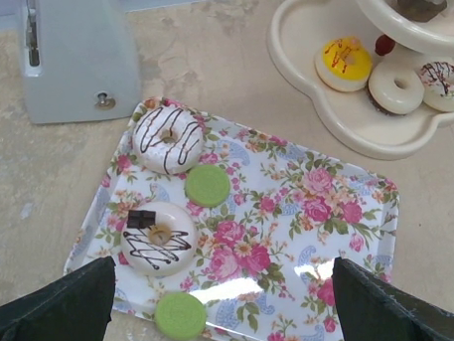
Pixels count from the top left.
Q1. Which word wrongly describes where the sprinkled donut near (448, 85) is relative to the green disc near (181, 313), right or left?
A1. left

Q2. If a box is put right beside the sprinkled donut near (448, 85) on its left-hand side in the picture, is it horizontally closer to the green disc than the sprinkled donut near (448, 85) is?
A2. yes

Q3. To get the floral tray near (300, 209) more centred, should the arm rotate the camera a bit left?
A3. no

